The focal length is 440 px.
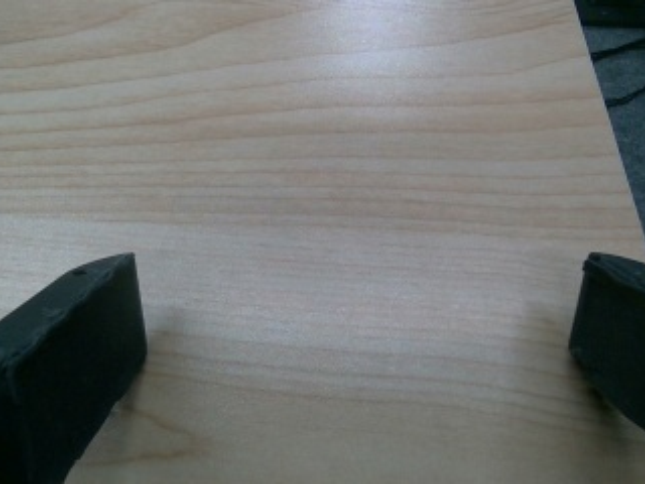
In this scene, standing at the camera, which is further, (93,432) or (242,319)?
(242,319)

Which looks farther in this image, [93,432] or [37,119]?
[37,119]

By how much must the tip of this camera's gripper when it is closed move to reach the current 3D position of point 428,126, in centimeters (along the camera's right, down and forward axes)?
(2.2, -3.9, 1.1)

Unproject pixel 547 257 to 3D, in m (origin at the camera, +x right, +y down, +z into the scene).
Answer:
(0.054, 0.004, 0.105)

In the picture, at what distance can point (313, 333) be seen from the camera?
0.097 meters

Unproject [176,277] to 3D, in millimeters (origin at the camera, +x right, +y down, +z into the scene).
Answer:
(-34, 8, 103)

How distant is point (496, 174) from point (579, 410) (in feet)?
0.193

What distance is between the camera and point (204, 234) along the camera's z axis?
4.26 inches

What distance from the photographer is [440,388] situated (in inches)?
3.62

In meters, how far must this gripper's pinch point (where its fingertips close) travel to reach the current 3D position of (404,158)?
0.033

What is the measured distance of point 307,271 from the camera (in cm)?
10.4

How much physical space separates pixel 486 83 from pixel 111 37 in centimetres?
11.9

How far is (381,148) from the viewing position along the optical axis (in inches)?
4.71

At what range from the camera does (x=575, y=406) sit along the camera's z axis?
90 mm

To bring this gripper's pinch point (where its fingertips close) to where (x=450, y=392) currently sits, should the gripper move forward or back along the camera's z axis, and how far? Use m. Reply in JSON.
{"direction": "back", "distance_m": 0.021}

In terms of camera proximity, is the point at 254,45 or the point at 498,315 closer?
the point at 498,315

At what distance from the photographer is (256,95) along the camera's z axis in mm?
129

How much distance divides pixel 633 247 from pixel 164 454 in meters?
0.116

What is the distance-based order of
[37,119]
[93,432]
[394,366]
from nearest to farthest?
[93,432]
[394,366]
[37,119]

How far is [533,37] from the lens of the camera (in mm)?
139

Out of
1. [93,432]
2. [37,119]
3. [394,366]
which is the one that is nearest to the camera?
[93,432]

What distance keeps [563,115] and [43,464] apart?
141 mm

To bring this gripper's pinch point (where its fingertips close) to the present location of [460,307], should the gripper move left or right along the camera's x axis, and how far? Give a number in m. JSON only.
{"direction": "right", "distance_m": 0.023}

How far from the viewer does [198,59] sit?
0.445 ft

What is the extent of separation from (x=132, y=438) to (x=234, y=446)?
0.069ft

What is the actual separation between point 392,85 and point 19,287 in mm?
112

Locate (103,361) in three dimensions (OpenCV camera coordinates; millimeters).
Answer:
(-35, 19, 70)
